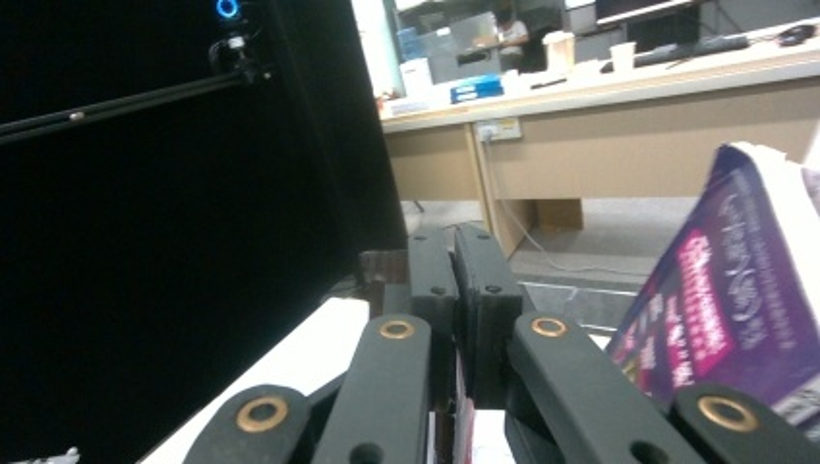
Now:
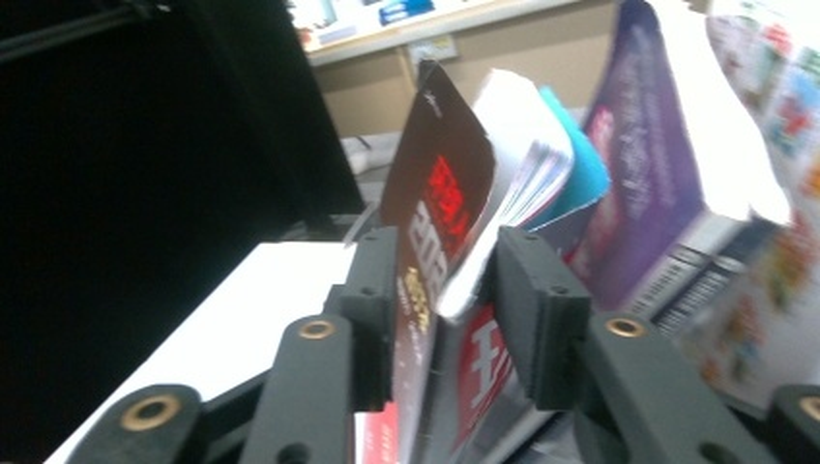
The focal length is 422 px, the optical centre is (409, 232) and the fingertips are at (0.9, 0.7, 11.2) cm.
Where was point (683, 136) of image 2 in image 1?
[798, 288]
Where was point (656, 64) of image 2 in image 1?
[760, 210]
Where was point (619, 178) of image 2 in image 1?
[729, 312]
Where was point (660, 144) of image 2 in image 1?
[772, 287]
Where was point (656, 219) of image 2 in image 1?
[773, 357]
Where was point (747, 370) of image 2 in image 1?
out of view
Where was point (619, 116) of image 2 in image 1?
[722, 251]
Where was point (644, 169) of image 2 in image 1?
[754, 305]
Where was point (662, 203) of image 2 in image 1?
[777, 343]
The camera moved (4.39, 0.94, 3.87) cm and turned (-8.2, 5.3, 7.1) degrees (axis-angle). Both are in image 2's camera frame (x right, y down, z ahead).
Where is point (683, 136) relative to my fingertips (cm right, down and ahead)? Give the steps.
Match in image 1: (798, 288)
Lens distortion: small
Corrected for the turn = (798, 288) rotated by (8.2, -5.3, -7.1) degrees = (731, 183)
Disparity in x = 731 - 683 = 48 px
Pixels from centre = 731 - 409 = 322 px
Depth = (focal length * move right - pixels from centre * move ahead) / disparity = (422 * 4.39 - 322 * 3.87) / 48 = (1852.58 - 1246.14) / 48 = 606.44 / 48 = 12.6 cm
Right of the camera = (x - centre x) * depth / focal length = (683 - 409) * 12.6 / 422 = 8.2 cm
Down from the camera = (y - centre y) * depth / focal length = (136 - 232) * 12.6 / 422 = -2.9 cm
From the fingertips = (right, down, depth) - fingertips = (8.2, -2.9, 12.6) - (0.9, 0.7, 11.2) = (7.3, -3.6, 1.4) cm
Between the fingers? no
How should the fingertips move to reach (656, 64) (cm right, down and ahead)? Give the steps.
Match in image 1: (760, 210)
Lens distortion: small
Corrected for the turn = (760, 210) rotated by (8.2, -5.3, -7.1) degrees = (697, 113)
Disparity in y = 113 - 64 = 49 px
Pixels from centre = 113 - 232 = -119 px
Depth = (focal length * move down - pixels from centre * move ahead) / disparity = (422 * 0.94 - (-119) * 3.87) / 49 = (396.68 - (-460.53)) / 49 = 857.21 / 49 = 17.5 cm
Right of the camera ~ 10.4 cm
Down from the camera ~ -7.1 cm
From the fingertips = (right, down, depth) - fingertips = (10.4, -7.1, 17.5) - (0.9, 0.7, 11.2) = (9.5, -7.8, 6.3) cm
Between the fingers? no
